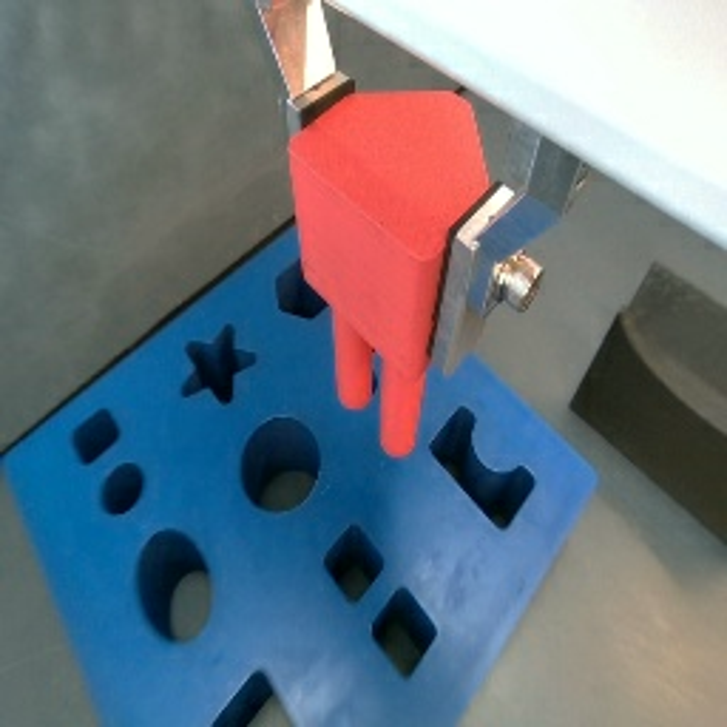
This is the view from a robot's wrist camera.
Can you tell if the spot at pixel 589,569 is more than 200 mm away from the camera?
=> yes
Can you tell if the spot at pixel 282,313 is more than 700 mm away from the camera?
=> no
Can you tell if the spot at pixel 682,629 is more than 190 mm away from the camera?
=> yes
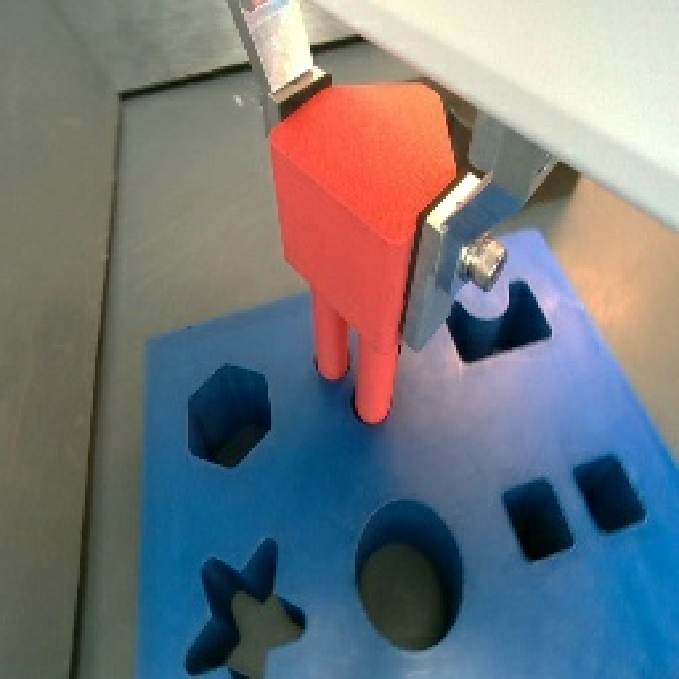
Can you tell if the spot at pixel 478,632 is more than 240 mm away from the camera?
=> no
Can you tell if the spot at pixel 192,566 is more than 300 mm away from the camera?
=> no
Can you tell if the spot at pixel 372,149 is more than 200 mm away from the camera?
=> no
